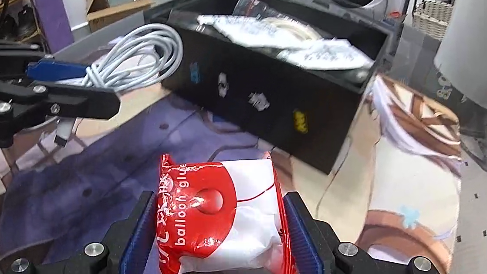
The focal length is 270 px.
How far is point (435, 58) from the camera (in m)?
0.322
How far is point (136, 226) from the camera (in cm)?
9.1
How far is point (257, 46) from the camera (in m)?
0.183
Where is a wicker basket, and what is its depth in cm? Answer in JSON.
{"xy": [424, 18], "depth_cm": 70.4}
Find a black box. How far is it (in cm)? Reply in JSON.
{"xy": [298, 110], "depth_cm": 16.5}
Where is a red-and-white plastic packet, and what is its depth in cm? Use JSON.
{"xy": [221, 214], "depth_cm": 10.3}
